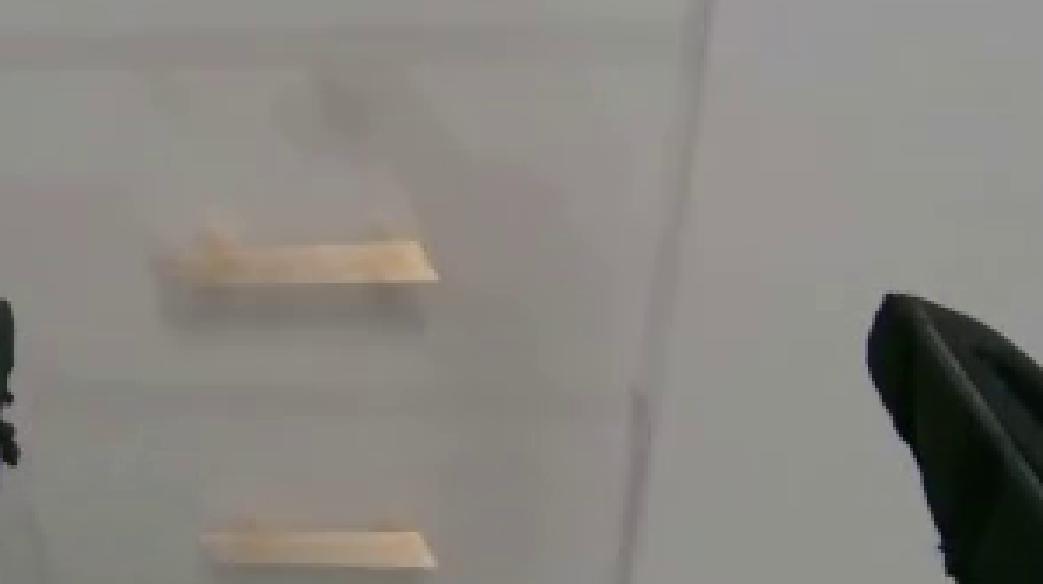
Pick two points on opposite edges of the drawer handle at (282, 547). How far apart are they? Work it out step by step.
Actual span: about 15.5 cm
Edges: (204, 546), (428, 551)
Span in pixels = sqrt((428 - 204)^2 + (551 - 546)^2) = 224 px
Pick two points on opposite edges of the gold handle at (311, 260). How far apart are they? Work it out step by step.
Actual span: about 14.7 cm
Edges: (173, 260), (428, 260)
Span in pixels = 428 - 173 = 255 px
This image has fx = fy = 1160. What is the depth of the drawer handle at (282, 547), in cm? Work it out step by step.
Depth = focal length * actual span / span in pixels = 1160 * 15.5 / 224 = 80.3 cm
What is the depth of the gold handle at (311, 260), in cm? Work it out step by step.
Depth = focal length * actual span / span in pixels = 1160 * 14.7 / 255 = 66.9 cm
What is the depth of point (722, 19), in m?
0.57
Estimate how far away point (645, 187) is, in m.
0.62
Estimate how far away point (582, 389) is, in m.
0.71
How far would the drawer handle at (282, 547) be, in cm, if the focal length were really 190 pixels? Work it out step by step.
Depth = focal length * actual span / span in pixels = 190 * 15.5 / 224 = 13.1 cm
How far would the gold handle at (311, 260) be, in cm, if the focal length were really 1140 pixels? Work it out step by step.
Depth = focal length * actual span / span in pixels = 1140 * 14.7 / 255 = 65.7 cm
